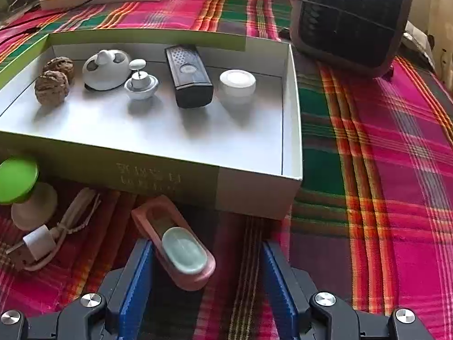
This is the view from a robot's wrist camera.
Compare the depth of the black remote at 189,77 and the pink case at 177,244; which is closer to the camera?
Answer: The pink case
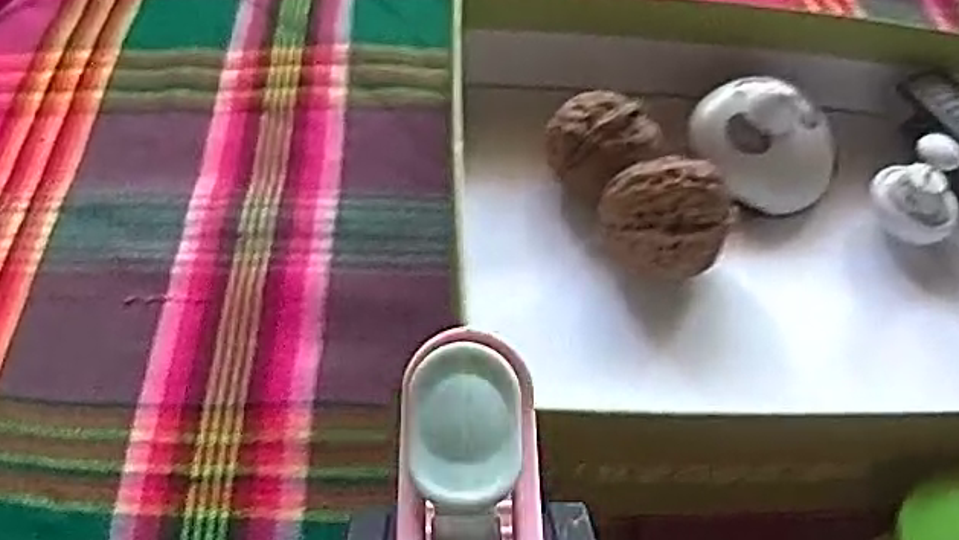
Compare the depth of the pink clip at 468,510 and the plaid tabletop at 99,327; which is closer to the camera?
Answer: The pink clip
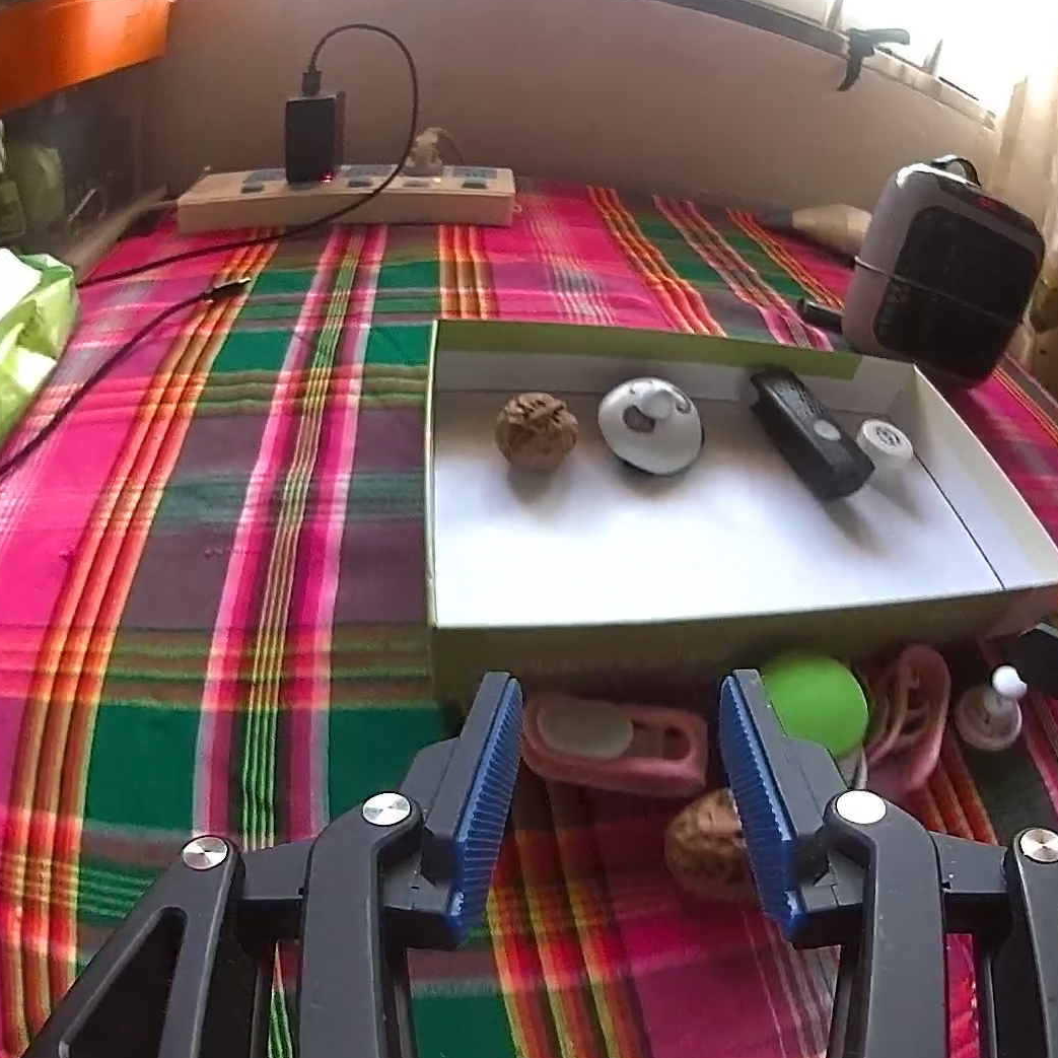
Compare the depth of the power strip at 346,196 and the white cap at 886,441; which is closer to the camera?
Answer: The white cap
